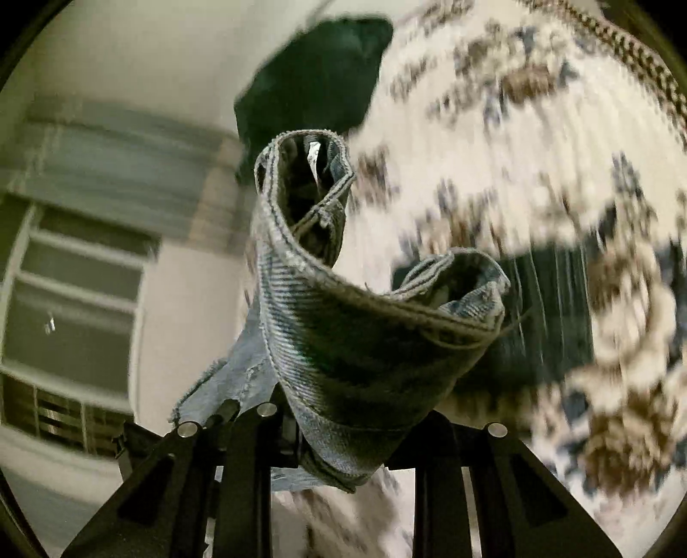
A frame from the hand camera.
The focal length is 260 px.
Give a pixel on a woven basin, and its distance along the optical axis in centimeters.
no woven basin in this image
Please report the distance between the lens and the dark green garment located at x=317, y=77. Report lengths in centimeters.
77.6 cm
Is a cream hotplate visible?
no
